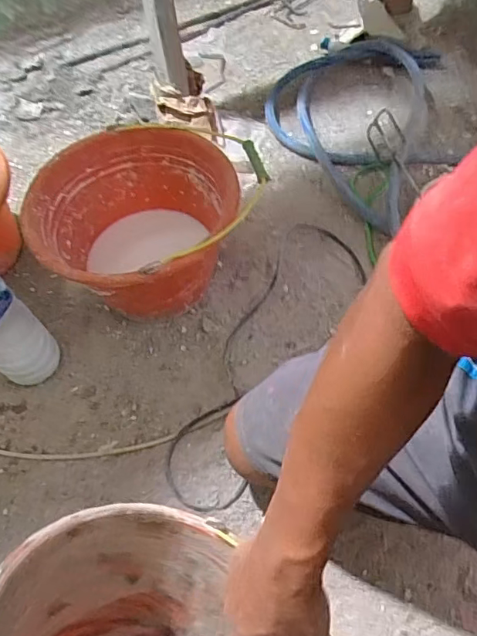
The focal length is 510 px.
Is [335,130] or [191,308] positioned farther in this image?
[335,130]

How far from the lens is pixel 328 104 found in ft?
3.393

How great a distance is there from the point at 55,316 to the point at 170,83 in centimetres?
48.0

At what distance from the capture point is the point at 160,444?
2.333 ft

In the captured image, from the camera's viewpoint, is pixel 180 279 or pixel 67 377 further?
pixel 67 377

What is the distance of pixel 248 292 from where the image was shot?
32.75 inches

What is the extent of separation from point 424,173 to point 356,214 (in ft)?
0.530

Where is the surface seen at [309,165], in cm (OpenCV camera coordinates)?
(13.6, -29.0, 96.4)

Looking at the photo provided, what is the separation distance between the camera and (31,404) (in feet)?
2.469

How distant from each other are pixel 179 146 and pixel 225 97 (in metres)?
0.387

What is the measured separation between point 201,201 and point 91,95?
0.479 m

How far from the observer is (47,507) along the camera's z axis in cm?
67.9

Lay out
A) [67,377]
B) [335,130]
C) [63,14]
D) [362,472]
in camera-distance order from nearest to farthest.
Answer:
[362,472], [67,377], [335,130], [63,14]

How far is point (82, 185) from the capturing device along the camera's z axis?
773 millimetres

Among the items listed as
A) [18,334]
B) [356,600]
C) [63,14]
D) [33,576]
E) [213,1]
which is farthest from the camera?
[213,1]

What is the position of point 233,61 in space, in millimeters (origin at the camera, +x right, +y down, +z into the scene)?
(-11, -584, 1151)

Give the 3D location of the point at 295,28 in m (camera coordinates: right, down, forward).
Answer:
(0.135, -0.692, 1.208)

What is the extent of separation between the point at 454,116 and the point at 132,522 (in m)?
0.937

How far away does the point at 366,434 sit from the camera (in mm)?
316

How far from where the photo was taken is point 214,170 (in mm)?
733

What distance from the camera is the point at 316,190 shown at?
93.9 cm

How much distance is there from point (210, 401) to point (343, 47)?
32.90 inches

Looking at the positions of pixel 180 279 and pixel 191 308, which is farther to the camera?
pixel 191 308
